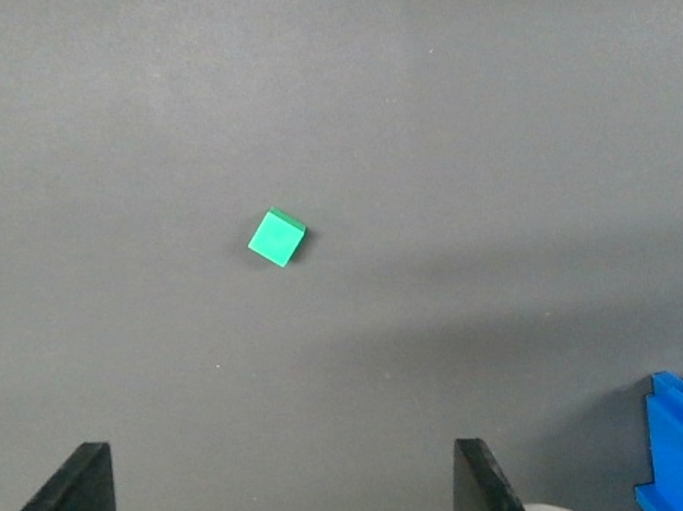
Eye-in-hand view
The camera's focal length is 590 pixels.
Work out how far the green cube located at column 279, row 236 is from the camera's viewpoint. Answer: 51.0 cm
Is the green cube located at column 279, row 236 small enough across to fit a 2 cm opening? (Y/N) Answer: N
